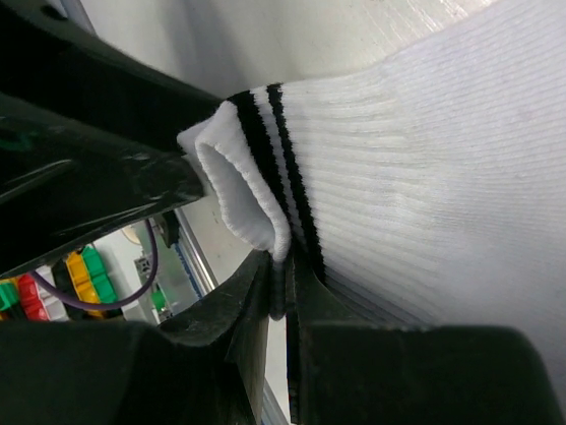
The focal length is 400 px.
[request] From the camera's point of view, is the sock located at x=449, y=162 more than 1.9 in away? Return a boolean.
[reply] true
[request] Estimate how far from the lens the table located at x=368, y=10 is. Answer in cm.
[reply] 8 cm
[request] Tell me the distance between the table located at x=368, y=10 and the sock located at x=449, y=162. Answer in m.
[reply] 0.03 m
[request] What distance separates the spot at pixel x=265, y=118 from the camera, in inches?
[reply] 5 in
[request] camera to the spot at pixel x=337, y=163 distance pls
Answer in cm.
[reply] 10 cm
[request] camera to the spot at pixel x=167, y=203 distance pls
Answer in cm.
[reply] 12 cm
